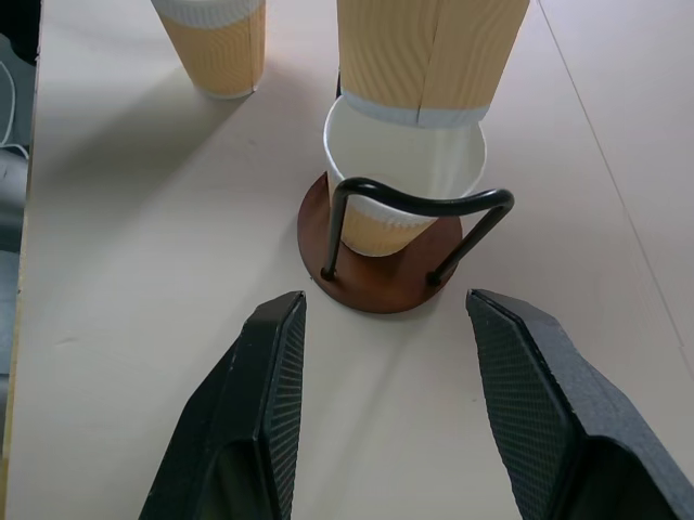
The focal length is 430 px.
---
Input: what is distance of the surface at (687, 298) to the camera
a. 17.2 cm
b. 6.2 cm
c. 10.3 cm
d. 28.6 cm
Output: d. 28.6 cm
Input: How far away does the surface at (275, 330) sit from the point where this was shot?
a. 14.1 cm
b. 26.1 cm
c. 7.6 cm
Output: c. 7.6 cm
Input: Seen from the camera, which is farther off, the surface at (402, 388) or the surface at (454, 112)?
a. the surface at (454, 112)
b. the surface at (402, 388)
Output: b. the surface at (402, 388)
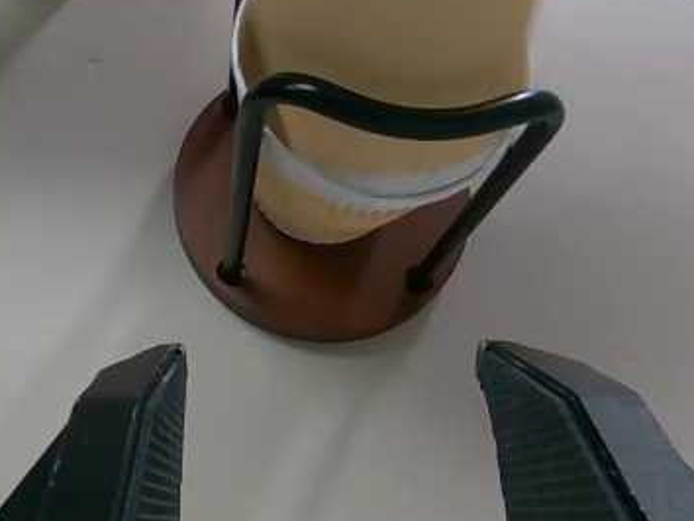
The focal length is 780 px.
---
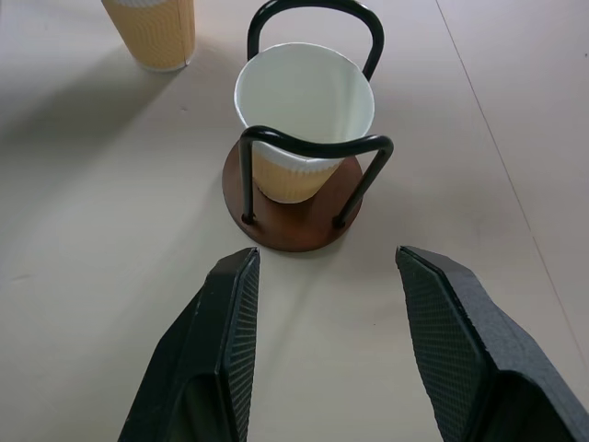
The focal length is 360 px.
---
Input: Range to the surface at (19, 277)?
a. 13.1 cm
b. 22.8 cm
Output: b. 22.8 cm
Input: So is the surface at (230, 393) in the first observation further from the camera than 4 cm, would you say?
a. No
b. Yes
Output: b. Yes
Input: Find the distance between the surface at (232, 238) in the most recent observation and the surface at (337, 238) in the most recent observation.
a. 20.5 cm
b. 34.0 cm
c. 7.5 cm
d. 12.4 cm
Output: c. 7.5 cm
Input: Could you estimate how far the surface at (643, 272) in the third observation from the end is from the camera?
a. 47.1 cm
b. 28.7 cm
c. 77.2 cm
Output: b. 28.7 cm
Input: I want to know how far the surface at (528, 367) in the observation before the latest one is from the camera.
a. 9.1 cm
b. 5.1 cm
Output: a. 9.1 cm
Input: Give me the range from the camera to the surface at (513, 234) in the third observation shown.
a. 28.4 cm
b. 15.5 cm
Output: a. 28.4 cm
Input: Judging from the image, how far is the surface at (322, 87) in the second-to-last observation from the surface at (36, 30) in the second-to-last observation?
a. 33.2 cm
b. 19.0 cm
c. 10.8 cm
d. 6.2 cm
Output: b. 19.0 cm
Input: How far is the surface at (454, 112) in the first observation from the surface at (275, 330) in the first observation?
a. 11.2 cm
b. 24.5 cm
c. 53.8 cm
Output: a. 11.2 cm
